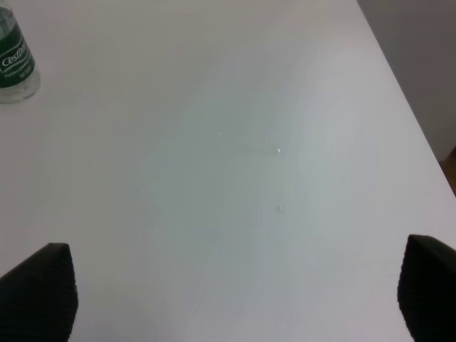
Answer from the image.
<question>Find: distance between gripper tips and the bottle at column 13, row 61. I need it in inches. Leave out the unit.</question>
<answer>13.0</answer>
